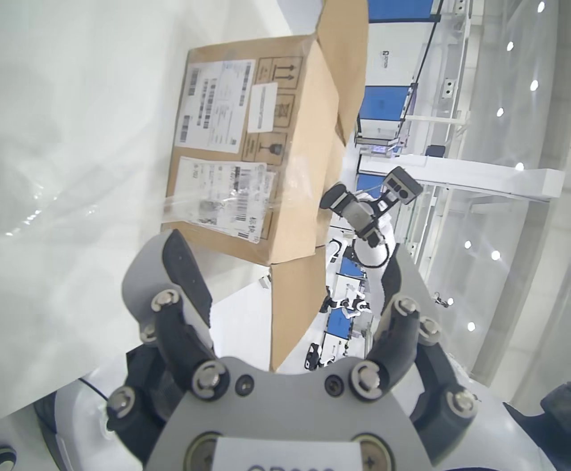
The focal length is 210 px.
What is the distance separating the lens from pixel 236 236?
23.7cm

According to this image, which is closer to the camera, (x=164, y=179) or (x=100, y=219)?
(x=100, y=219)

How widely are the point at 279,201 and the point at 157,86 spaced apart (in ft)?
0.632

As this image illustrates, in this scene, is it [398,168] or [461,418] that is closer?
[461,418]

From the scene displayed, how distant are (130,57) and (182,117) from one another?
0.072 meters

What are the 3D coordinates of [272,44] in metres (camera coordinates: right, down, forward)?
(-0.020, -0.197, 0.212)

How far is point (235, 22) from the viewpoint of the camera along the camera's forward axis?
0.305 metres

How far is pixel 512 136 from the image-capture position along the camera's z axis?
535.1 centimetres

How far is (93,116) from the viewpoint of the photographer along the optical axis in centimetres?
18.2

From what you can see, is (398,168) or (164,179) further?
(398,168)

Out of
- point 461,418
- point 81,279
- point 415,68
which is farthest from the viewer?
point 415,68

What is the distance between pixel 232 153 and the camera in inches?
9.18

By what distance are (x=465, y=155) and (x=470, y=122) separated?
0.925 meters

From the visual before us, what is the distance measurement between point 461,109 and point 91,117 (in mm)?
8434

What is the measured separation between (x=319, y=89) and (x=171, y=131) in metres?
0.187

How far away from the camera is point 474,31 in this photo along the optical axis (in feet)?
16.667

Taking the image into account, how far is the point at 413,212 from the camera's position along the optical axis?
7.506m

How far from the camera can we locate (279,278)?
0.255 meters

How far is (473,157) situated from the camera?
601.0cm

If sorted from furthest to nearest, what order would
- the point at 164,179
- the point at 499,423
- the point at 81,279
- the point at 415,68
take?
the point at 415,68 > the point at 499,423 > the point at 164,179 > the point at 81,279

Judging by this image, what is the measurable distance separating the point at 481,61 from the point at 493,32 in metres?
0.829

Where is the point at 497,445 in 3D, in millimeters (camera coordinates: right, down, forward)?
(361, 370, 313)

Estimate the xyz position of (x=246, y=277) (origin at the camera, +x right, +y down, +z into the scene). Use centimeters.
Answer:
(-11.3, 10.6, 54.0)
